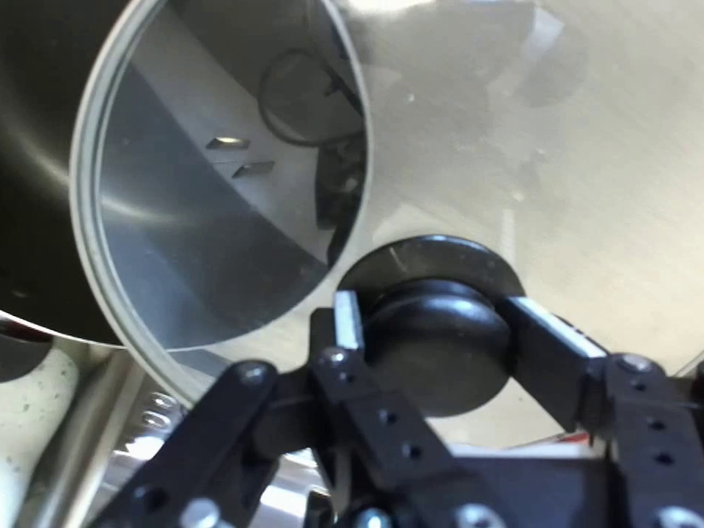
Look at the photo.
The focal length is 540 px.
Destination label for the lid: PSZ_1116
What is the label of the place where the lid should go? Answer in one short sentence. The lid should go to PSZ_1116.
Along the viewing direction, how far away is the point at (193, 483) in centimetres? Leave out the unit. 8.5
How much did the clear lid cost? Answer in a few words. Can't tell from the photo
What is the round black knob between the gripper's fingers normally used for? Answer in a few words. Lifting the lid by hand
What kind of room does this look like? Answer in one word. Kitchen
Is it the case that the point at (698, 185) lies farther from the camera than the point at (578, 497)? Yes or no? yes
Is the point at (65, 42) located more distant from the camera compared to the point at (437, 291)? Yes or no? yes
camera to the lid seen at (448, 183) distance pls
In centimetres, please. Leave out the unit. 34.5
